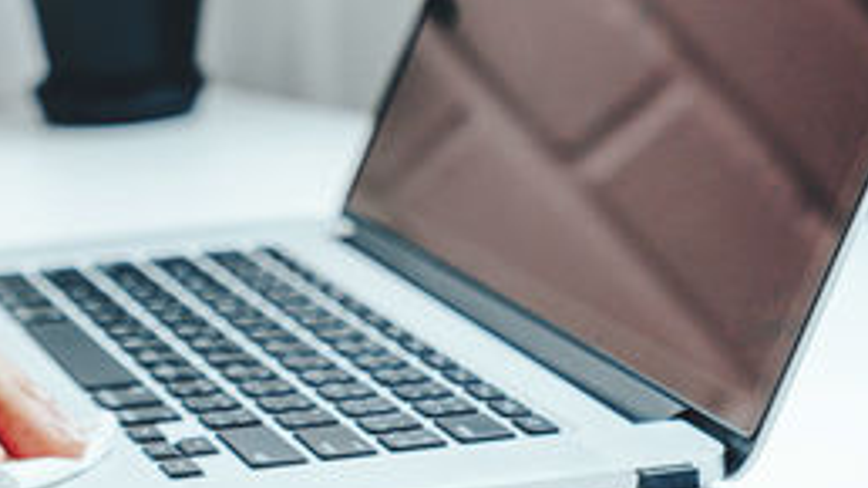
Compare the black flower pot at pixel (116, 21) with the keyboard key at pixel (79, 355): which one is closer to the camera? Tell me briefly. The nearer one is the keyboard key.
